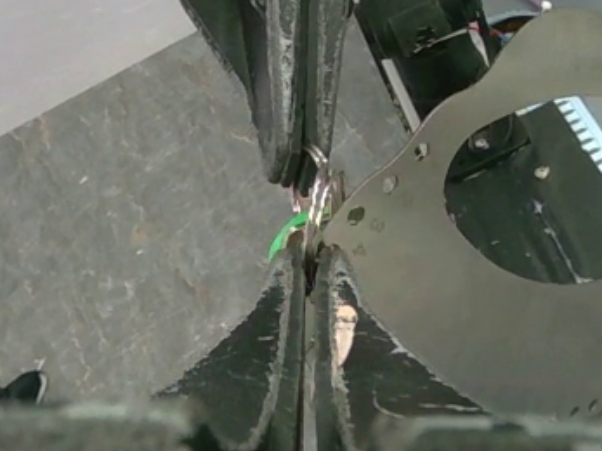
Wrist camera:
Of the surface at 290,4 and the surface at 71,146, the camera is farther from the surface at 71,146.
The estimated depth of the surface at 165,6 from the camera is 34.1 inches.
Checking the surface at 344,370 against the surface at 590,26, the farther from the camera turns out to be the surface at 590,26.
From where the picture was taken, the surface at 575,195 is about 20.8 inches away.
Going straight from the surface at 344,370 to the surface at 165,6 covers 33.1 inches.
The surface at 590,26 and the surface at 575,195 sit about 14.7 inches from each other.
